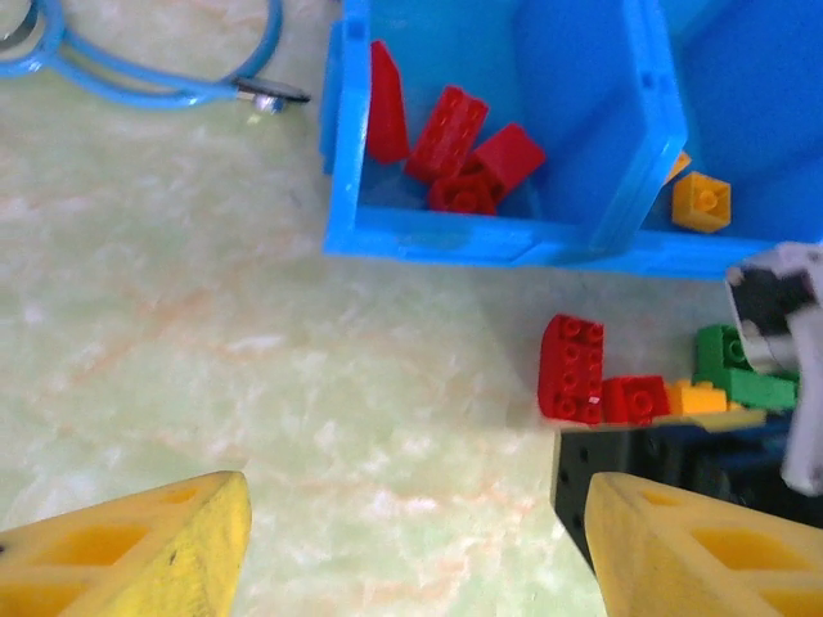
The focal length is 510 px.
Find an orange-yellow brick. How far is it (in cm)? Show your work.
Position in the image: (701, 198)
Edge pixels: (673, 203), (731, 203)
Span in pixels = 731 - 673 = 58 px
Physical span ≈ 3.9 cm
Distance from the camera = focal length · physical span / span in pixels = 510 · 3.9 / 58 = 34.3 cm
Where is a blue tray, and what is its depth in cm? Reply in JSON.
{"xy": [450, 239], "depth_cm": 25.9}
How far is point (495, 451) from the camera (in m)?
0.29
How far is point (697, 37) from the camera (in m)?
0.40
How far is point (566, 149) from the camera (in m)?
0.30
